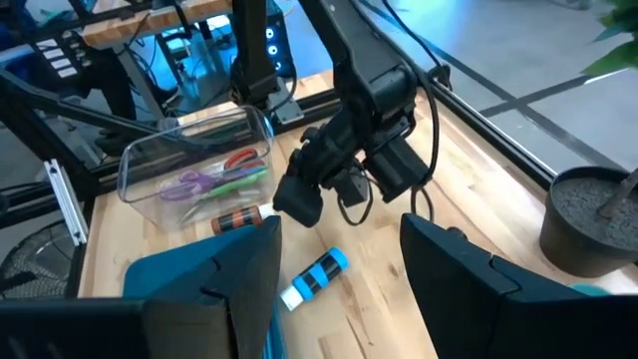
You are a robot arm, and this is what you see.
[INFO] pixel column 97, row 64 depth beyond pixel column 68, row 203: 93 cm.
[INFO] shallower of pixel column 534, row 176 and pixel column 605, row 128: Pixel column 534, row 176.
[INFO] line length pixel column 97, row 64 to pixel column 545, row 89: 248 cm.
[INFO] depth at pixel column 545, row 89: 199 cm.
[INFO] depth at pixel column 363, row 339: 39 cm.
